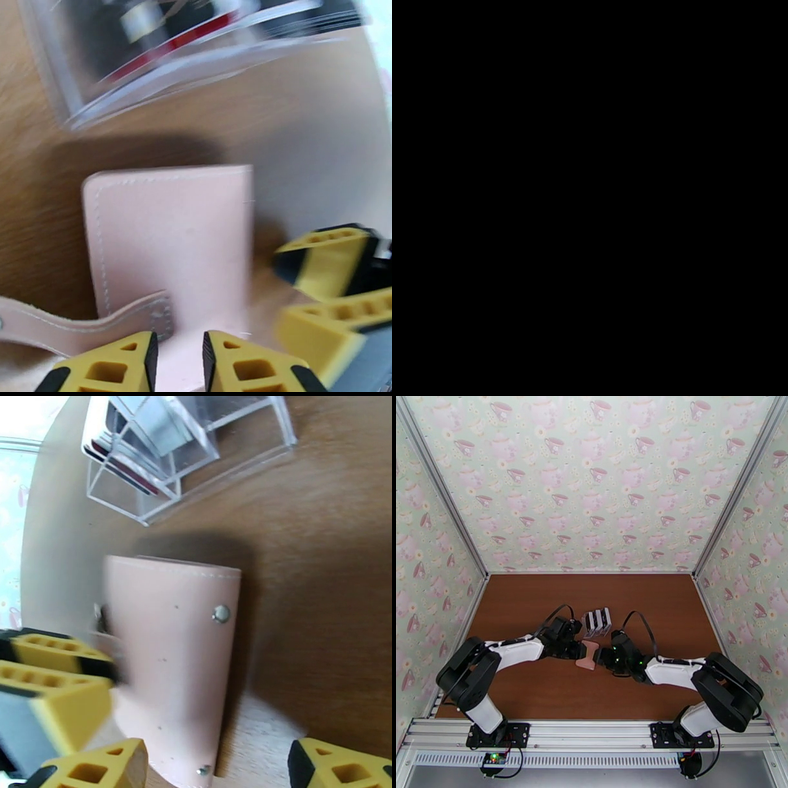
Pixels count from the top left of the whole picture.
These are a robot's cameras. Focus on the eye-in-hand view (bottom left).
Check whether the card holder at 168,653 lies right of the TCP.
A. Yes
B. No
B. No
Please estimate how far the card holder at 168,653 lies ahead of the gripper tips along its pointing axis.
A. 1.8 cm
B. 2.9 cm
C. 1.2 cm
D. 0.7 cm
B. 2.9 cm
